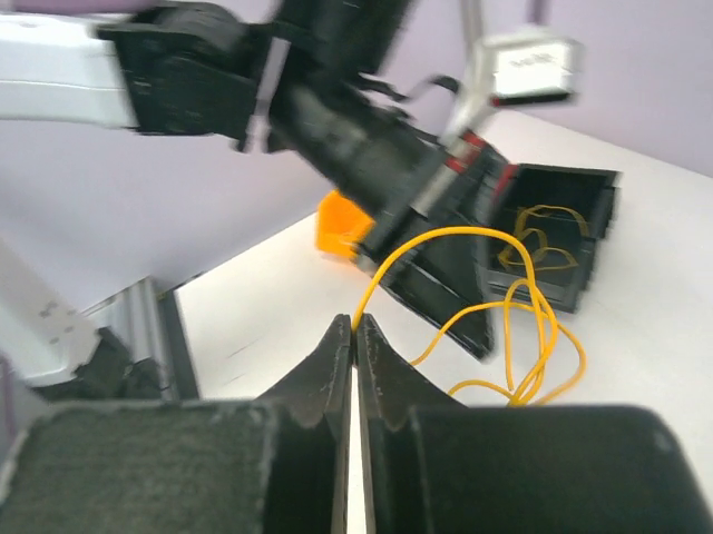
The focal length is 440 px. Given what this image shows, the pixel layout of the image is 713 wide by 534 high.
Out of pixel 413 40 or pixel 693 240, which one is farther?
pixel 413 40

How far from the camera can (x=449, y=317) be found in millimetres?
259

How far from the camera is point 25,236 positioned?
657mm

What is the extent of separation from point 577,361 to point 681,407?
0.090 meters

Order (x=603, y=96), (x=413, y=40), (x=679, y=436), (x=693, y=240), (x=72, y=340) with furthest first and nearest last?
(x=413, y=40)
(x=603, y=96)
(x=693, y=240)
(x=72, y=340)
(x=679, y=436)

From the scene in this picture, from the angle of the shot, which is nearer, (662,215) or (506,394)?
(506,394)

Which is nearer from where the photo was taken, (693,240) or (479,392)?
(479,392)

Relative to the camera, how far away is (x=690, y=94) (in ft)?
1.758

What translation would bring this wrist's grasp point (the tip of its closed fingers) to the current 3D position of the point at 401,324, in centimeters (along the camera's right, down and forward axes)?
(5.5, 4.6, 38.5)

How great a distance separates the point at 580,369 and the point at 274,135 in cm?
36.4

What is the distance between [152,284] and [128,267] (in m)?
0.049

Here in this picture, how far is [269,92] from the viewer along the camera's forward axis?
242mm

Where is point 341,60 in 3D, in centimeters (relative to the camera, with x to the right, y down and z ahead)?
(-0.9, -11.5, 23.3)

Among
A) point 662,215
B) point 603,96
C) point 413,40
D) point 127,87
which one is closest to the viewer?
point 127,87

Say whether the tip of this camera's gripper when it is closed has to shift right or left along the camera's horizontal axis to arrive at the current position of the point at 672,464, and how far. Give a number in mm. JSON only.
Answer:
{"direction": "right", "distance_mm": 24}

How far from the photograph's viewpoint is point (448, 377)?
464 millimetres

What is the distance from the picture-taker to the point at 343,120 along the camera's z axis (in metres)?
0.248

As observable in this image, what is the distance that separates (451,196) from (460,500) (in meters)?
0.215

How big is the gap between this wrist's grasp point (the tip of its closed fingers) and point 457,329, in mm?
127

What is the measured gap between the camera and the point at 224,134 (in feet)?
0.803

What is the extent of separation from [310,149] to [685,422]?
38.5 centimetres

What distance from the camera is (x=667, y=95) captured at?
56.0 centimetres

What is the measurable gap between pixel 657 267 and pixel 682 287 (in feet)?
0.116

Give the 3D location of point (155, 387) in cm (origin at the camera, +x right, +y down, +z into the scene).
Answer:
(-25.6, 14.5, 54.7)

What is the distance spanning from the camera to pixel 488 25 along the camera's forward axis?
76.4 cm

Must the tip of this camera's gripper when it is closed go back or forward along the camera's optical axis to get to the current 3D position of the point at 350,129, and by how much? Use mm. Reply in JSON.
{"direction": "forward", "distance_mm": 98}

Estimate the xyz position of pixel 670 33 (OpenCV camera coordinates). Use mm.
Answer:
(377, -289, 520)
